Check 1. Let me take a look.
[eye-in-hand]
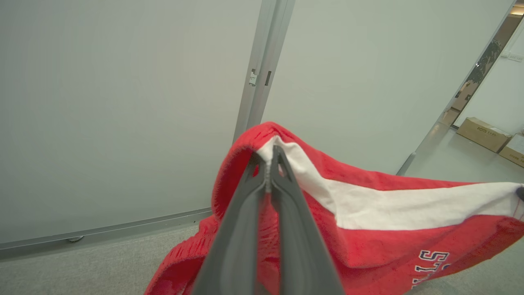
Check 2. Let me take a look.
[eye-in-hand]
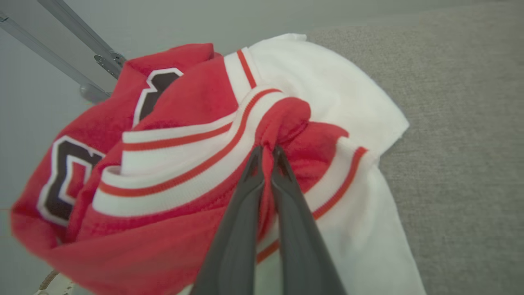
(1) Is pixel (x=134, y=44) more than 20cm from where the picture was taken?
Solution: yes
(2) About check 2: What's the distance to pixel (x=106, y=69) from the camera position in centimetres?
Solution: Pixel (x=106, y=69) sits about 50cm away.
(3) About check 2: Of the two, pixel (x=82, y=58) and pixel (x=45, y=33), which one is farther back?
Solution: I'd go with pixel (x=82, y=58).
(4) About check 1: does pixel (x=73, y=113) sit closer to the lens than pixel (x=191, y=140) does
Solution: yes
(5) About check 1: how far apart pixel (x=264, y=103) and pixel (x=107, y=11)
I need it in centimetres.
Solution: approx 29cm
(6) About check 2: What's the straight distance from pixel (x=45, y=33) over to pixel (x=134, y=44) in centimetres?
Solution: It's about 16cm.
